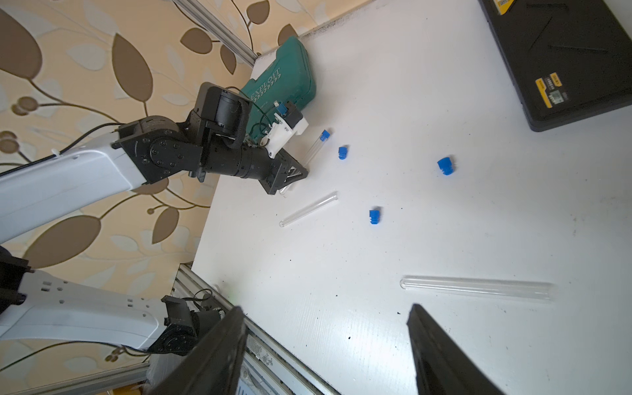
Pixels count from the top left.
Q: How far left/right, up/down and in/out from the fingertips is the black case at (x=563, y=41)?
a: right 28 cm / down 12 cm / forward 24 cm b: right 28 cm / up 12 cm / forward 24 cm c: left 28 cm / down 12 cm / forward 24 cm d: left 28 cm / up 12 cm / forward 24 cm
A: b
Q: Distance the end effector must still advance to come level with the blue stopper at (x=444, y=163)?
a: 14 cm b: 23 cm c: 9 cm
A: b
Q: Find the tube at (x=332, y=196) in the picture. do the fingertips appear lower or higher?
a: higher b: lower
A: b
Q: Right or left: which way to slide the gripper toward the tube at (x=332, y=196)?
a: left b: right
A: b
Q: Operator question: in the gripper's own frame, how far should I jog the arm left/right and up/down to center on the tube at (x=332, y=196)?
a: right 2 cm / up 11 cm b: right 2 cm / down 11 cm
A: b
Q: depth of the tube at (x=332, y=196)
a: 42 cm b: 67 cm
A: a
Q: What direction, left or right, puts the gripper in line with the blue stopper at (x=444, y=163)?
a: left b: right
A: b
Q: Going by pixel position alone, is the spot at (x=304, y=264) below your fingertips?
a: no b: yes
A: a
